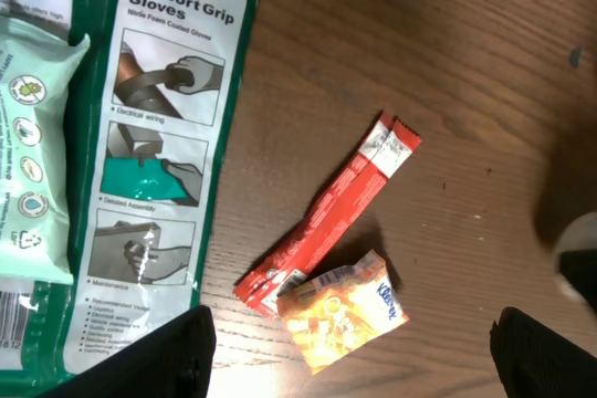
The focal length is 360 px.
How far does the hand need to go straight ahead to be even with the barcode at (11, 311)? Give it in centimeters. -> 7.3 cm more.
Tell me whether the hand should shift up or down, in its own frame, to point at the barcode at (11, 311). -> To aim directly at the barcode at (11, 311), the end effector must shift, in its own frame, down.
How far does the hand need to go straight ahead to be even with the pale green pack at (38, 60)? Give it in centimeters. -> 9.6 cm more.
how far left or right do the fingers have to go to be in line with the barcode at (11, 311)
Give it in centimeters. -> 18.1 cm left, approximately.
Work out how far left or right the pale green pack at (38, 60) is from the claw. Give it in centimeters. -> Roughly 13.8 cm left for the pale green pack at (38, 60).
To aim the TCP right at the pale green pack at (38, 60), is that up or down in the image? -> Move up in the image.
